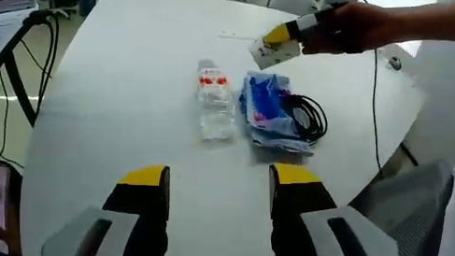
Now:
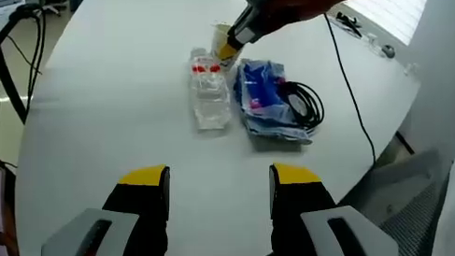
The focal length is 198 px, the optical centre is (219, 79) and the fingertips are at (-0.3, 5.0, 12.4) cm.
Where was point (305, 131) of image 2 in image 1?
[308, 143]
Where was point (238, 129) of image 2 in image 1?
[242, 140]
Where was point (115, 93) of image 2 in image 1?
[123, 101]
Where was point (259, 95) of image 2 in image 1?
[263, 108]
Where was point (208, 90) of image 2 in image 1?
[215, 102]
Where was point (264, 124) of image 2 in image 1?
[268, 136]
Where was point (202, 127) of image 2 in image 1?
[206, 137]
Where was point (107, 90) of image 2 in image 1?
[116, 97]
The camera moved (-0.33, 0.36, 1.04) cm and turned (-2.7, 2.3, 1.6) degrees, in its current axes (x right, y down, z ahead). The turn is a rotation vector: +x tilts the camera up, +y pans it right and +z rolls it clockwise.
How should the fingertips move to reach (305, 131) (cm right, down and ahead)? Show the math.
Match in image 1: (308, 143)
Lens distortion: too large to triangulate
Depth: about 31.1 cm
Right of the camera: about 14.9 cm
Down from the camera: about 8.9 cm
From the fingertips = (right, down, depth) - fingertips = (14.9, 8.9, 31.1) - (-0.3, 5.0, 12.4) = (15.2, 3.9, 18.7) cm
Between the fingers? no
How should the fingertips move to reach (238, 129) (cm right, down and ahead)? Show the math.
Match in image 1: (242, 140)
Lens distortion: small
Without the rotation = (242, 140) rotated by (2.7, -2.3, -1.6) degrees = (235, 129)
Parallax in x = 235 - 238 = -3 px, too small to triangulate
Depth: about 29.9 cm
Right of the camera: about 3.0 cm
Down from the camera: about 7.7 cm
From the fingertips = (right, down, depth) - fingertips = (3.0, 7.7, 29.9) - (-0.3, 5.0, 12.4) = (3.3, 2.7, 17.5) cm
Between the fingers? no
